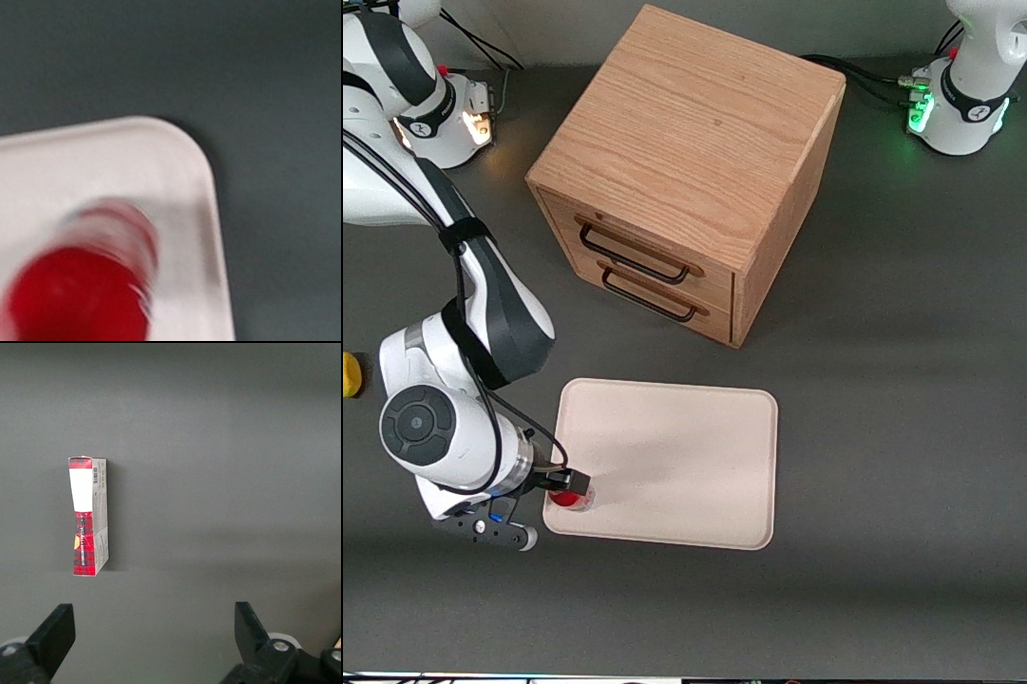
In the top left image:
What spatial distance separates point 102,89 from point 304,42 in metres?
0.098

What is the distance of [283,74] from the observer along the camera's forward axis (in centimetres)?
30.0

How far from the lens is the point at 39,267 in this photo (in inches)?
7.89

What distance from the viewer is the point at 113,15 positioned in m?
0.295

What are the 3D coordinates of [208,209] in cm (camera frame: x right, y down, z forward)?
(1.8, 1.9, 30.4)

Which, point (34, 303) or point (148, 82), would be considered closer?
point (34, 303)

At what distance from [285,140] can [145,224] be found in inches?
3.07

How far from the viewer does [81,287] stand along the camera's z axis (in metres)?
0.192

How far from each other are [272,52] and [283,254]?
0.322ft

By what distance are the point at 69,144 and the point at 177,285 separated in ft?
0.289

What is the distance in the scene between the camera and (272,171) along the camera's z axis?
305mm

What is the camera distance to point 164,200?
0.304 m

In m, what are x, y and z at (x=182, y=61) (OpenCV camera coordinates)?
(0.005, -0.051, 0.298)

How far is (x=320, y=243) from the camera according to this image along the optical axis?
309 millimetres

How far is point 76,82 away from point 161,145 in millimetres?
51

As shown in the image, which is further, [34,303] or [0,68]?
[0,68]

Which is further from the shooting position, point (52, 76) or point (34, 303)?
point (52, 76)

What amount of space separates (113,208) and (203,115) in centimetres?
6.2

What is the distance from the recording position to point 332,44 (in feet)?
0.982

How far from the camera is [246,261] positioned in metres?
0.310

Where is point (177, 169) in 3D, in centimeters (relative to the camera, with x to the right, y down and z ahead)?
(0.3, 0.0, 30.2)
